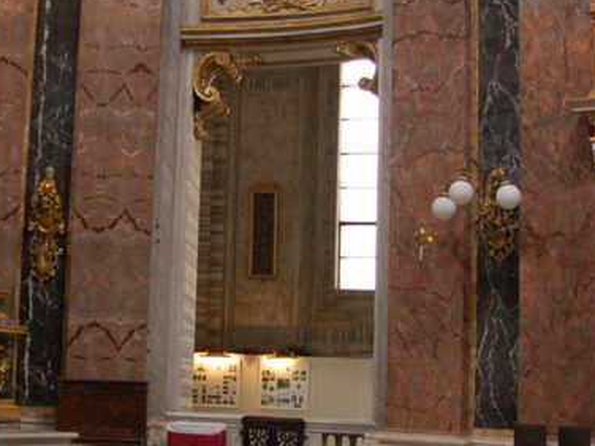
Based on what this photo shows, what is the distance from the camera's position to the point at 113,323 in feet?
43.7

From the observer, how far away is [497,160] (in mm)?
12076

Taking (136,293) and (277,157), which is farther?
(277,157)

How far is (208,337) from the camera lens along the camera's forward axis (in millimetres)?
20709

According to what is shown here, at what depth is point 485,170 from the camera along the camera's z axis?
12141 mm

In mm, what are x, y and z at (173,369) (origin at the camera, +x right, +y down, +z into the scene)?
(-1514, 1783, 13677)

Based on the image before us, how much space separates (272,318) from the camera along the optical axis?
67.6 feet

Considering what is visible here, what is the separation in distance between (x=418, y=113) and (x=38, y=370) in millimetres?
5396

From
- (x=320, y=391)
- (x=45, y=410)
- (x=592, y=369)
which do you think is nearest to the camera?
(x=592, y=369)

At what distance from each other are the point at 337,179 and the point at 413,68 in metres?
8.41

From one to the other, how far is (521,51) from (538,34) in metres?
0.25

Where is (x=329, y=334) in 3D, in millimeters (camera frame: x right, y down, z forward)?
(579, 2008, 20296)

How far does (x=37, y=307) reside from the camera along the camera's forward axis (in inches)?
530

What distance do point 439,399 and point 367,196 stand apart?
9.26m

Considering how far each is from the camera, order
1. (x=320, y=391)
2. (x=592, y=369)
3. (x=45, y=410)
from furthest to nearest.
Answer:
(x=320, y=391)
(x=45, y=410)
(x=592, y=369)

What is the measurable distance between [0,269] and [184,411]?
2.77 metres

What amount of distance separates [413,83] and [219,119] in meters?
9.52

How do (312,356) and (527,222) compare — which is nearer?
(527,222)

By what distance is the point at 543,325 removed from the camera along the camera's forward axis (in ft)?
37.2

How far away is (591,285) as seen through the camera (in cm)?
1113

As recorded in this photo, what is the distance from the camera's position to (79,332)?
13.3m

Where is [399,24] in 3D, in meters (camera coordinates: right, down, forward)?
(1.15, -2.24, 12.89)

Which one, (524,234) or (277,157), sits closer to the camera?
(524,234)
